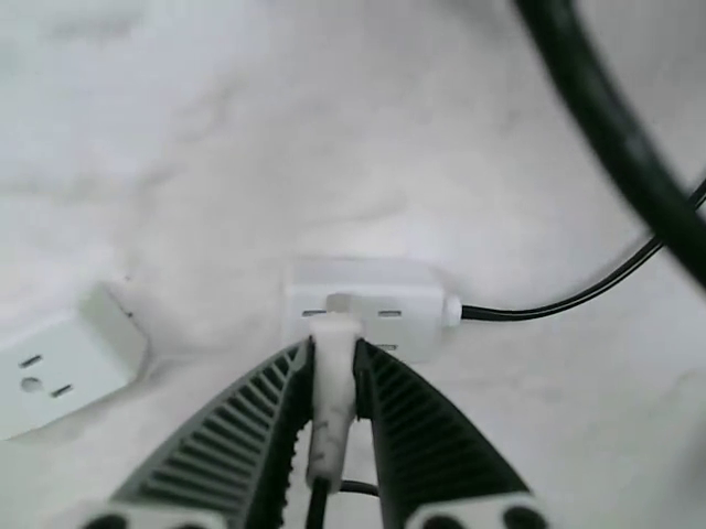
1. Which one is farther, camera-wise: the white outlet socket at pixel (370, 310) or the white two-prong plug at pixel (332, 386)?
The white outlet socket
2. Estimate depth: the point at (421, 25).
Around 12.9 centimetres
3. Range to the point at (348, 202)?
Around 14.7 centimetres
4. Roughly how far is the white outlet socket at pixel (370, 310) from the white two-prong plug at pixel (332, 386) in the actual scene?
Around 3.6 centimetres
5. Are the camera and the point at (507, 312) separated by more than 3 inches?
Yes
